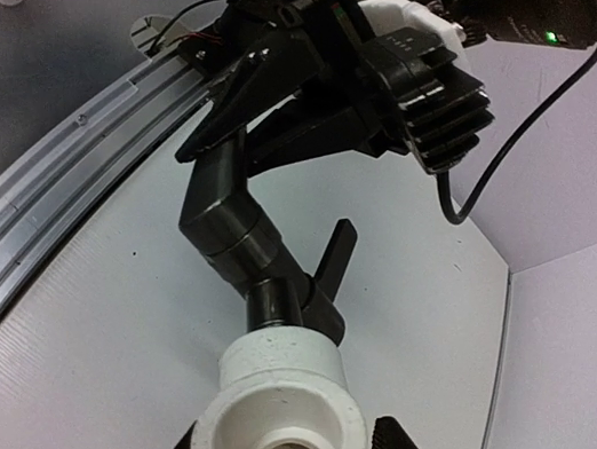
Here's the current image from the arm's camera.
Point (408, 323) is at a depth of 22.5 inches.
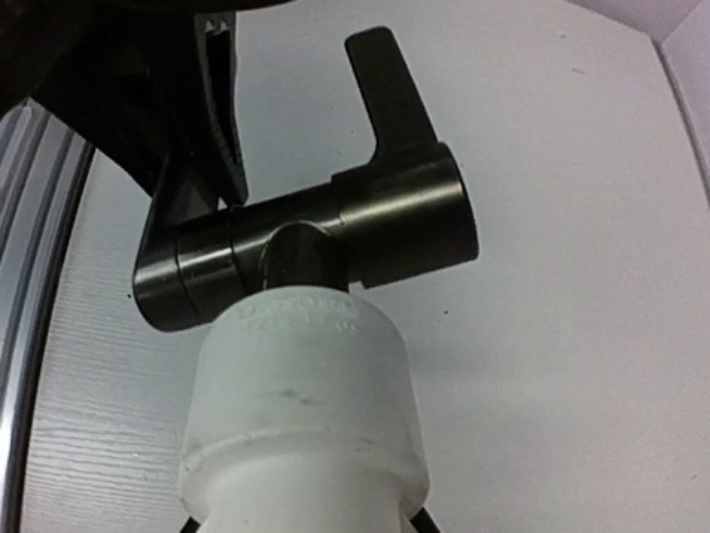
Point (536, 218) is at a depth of 18.6 inches.
